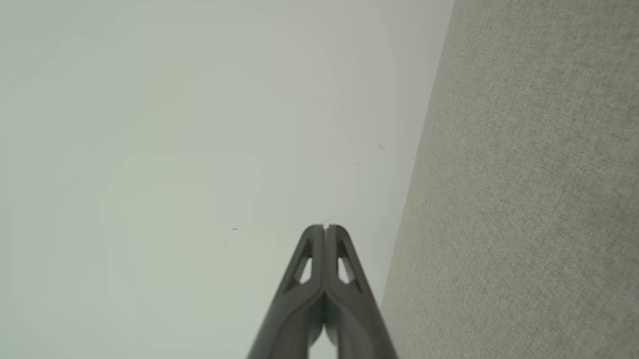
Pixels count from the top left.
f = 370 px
The surface at x=109, y=70 or the surface at x=623, y=254: which one is farther away from the camera?
Answer:
the surface at x=109, y=70
how far away is the surface at x=41, y=73 from the camera in this shot
Round it. Write numbers in words.
Answer:
forty-seven centimetres
Determine whether the surface at x=458, y=218 is positioned farther from the camera than the surface at x=591, y=314. Reply YES or NO.
Answer:
YES
How much greater is the camera distance to the surface at x=486, y=34 than to the surface at x=634, y=205? Round it. Write numbers in words.
Answer:
thirteen centimetres
Find the distance between the surface at x=634, y=205 and the surface at x=486, y=34. Round it. Write numbers in words.
Answer:
seventeen centimetres
